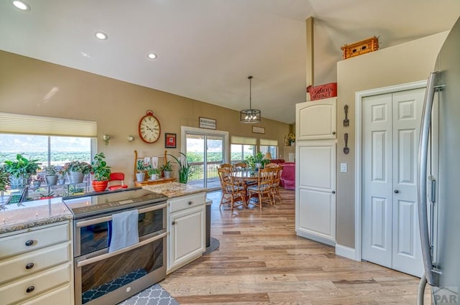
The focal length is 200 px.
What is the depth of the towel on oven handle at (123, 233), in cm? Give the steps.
Edges: (123, 211), (123, 248)
Actual span ≈ 32.5 cm
Apparent span = 248 - 211 = 37 px
Distance = focal length × actual span / apparent span = 200 × 32.5 / 37 = 175.7 cm
